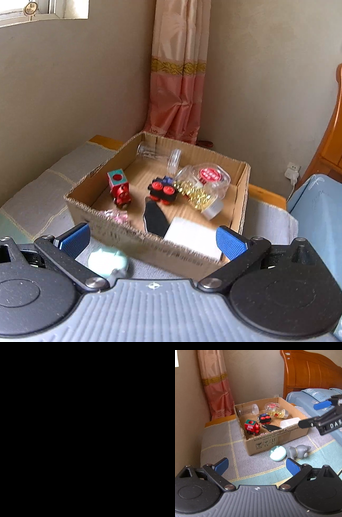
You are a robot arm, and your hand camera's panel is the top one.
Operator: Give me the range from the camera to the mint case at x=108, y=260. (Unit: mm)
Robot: Somewhere near 241 millimeters.
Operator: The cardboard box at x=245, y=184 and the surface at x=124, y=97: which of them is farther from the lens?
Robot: the surface at x=124, y=97
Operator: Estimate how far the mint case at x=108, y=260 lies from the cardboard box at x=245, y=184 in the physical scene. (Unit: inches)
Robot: The distance is about 10.5 inches.
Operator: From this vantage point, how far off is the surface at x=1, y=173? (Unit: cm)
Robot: That's 33.1 centimeters.
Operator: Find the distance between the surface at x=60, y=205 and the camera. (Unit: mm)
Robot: I'd estimate 333 millimeters.
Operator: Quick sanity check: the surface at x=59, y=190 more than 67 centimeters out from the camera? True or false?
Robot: False
